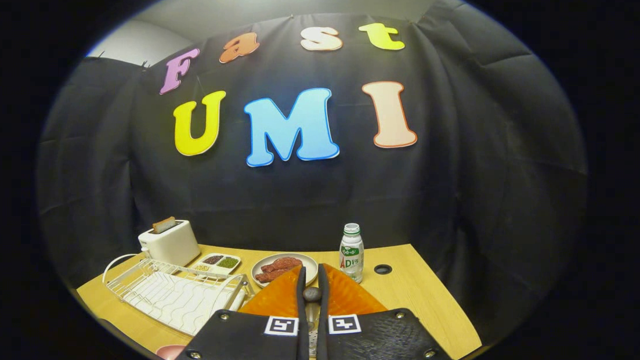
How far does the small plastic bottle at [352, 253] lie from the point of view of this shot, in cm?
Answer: 40.7 cm or so.
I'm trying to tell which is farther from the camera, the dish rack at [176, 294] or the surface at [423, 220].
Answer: The surface at [423, 220] is further.
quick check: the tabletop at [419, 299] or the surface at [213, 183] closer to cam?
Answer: Should be the tabletop at [419, 299].
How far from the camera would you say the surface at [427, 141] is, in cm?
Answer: Its depth is about 61.9 cm.
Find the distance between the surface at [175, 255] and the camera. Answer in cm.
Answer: Approximately 46.4 cm.
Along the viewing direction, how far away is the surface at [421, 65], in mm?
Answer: 589 mm or so.
